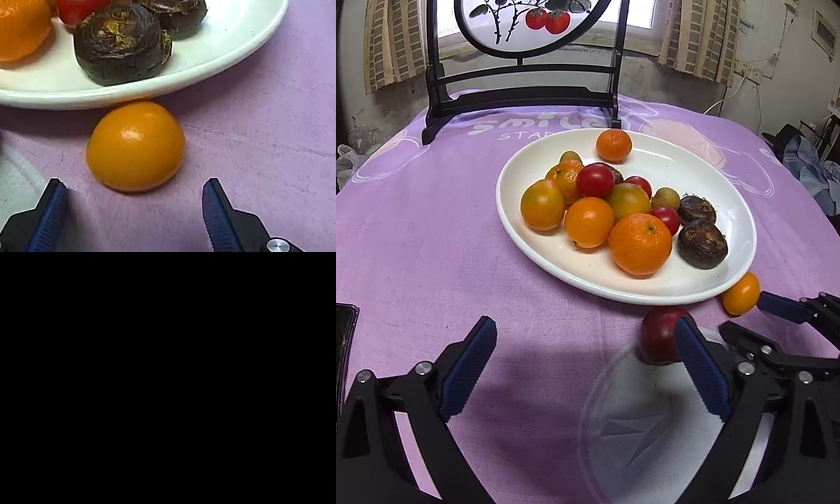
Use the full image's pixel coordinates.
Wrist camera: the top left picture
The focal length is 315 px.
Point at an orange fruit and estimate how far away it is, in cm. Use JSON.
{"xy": [135, 146], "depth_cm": 11.1}
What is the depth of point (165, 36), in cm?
14.5
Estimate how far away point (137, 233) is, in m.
0.118
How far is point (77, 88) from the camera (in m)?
0.150
